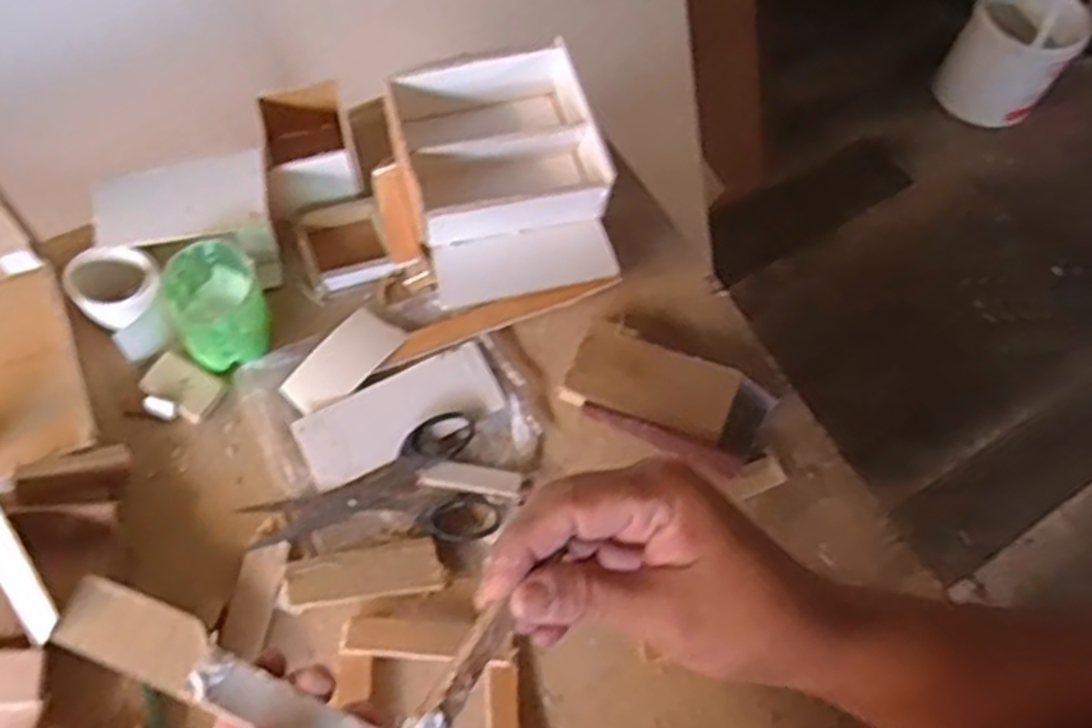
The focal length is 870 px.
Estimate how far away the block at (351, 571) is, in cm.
50.4
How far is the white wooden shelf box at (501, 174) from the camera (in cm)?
60.1
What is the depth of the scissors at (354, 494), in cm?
52.7
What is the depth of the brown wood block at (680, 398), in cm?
56.0
